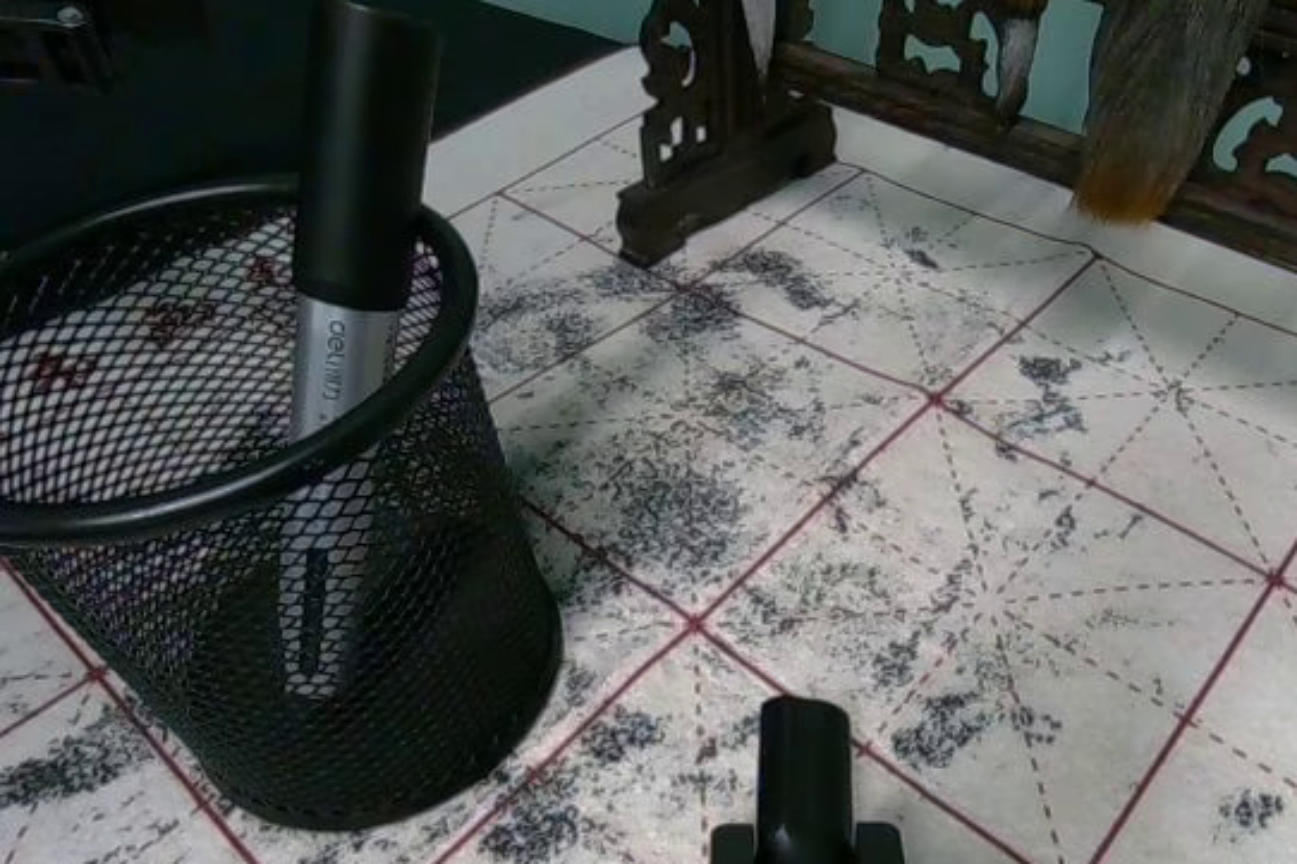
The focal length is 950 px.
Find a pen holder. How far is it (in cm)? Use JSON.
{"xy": [455, 680], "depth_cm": 17.9}
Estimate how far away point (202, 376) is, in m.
0.194
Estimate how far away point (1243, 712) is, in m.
0.202
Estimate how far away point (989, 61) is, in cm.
25.9
